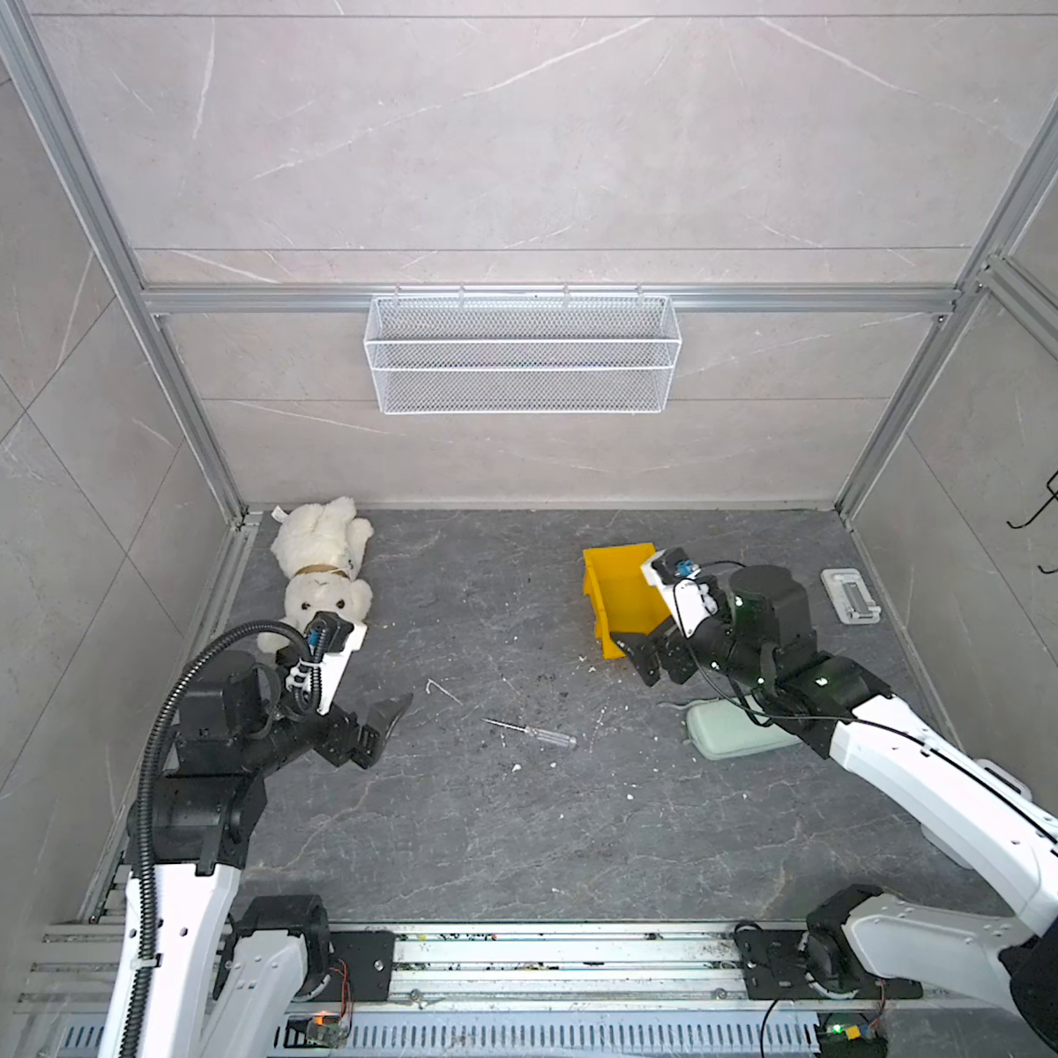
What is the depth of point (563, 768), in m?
0.91
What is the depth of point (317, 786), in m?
0.89
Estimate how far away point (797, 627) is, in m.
0.59
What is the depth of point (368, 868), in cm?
82.6
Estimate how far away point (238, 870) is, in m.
0.49
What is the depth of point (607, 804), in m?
0.88
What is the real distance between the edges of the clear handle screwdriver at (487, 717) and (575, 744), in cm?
13.4
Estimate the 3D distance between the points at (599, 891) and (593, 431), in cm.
73.1
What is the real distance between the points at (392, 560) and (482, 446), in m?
0.26
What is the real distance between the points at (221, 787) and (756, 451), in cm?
103.2
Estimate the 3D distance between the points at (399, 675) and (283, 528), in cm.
32.5
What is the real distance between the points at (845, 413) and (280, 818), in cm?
110.3
